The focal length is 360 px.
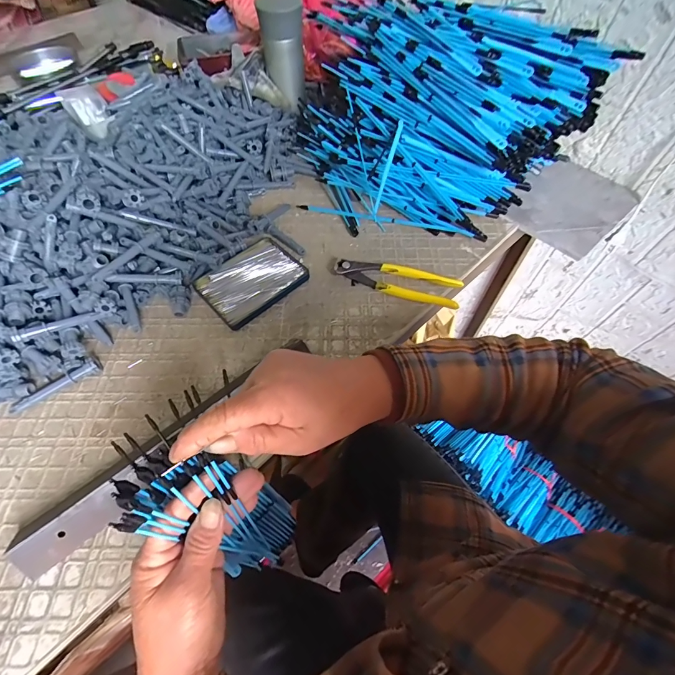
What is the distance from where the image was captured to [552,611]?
20.6 cm

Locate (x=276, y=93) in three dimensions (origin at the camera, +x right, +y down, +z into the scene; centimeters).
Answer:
(-10.7, -42.4, 63.2)

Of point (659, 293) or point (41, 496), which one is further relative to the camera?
point (659, 293)

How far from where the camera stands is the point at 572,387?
0.273m

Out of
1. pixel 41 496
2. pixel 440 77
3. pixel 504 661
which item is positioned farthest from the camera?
pixel 440 77

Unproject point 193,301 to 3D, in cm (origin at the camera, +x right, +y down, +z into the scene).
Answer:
(-18.7, -4.7, 47.4)

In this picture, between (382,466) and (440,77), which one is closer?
(440,77)

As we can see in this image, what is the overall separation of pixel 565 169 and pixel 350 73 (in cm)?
37.3

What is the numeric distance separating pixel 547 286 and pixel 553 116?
381mm

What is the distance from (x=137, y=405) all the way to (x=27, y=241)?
243 mm

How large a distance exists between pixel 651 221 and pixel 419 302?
41.5 cm

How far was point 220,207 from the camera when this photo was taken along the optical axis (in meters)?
0.539

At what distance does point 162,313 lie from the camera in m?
0.465

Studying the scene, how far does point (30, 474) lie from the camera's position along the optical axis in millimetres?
362

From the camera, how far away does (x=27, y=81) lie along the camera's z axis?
74.6 cm

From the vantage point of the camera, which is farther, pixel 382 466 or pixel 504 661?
pixel 382 466

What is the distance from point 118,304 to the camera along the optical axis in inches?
17.49

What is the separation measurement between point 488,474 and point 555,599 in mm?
808

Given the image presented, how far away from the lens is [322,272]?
0.498m

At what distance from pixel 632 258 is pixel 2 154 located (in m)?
0.961

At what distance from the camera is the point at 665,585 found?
7.10 inches

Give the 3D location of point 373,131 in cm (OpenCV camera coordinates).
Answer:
(5.2, -29.3, 51.9)

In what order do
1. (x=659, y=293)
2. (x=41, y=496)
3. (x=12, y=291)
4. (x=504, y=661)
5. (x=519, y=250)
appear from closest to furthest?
(x=504, y=661)
(x=41, y=496)
(x=12, y=291)
(x=659, y=293)
(x=519, y=250)
